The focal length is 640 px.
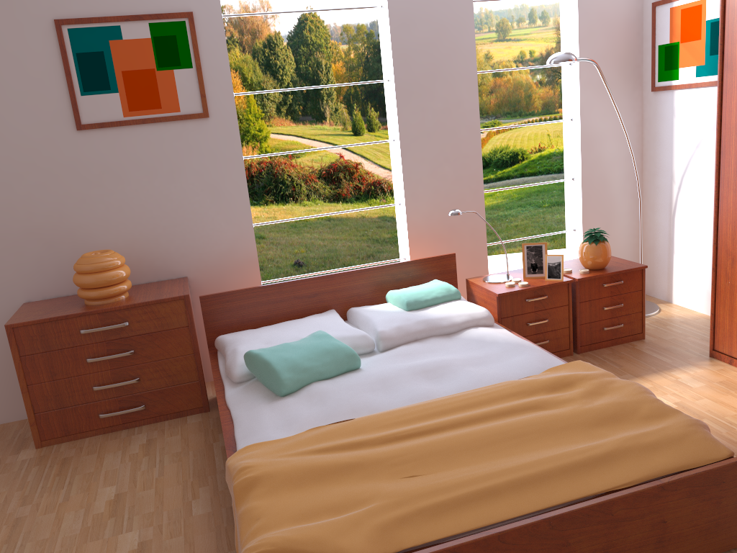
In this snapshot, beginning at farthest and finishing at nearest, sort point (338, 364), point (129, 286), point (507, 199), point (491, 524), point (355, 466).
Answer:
1. point (507, 199)
2. point (129, 286)
3. point (338, 364)
4. point (355, 466)
5. point (491, 524)

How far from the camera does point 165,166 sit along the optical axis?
10.9 feet

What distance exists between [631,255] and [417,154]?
1692mm

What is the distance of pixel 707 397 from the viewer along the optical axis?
9.35 feet

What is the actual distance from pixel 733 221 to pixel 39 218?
3360mm

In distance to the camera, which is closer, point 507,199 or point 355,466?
point 355,466

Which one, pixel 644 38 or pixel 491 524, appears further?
pixel 644 38

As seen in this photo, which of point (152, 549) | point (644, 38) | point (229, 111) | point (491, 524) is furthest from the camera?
point (644, 38)

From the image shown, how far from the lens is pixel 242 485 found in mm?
1916

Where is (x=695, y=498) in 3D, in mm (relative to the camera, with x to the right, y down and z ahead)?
(933, 633, 1820)

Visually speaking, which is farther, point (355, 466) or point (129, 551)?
point (129, 551)

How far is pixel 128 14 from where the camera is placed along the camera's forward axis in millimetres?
3125

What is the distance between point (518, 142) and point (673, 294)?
2.25 meters

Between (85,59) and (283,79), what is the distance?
2.48 m

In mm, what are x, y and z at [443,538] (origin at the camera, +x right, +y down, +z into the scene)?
(193, 670, 1635)

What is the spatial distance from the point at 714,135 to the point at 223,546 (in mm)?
3287

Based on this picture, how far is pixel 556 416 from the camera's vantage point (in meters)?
2.11

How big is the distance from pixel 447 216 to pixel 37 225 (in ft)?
7.32

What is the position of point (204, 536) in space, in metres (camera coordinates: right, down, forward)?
(-0.57, 0.91, 2.24)

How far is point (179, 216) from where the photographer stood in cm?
339

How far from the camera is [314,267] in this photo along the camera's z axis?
5.84 meters

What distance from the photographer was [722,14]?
285cm

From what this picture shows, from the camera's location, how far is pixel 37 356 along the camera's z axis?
2945 millimetres
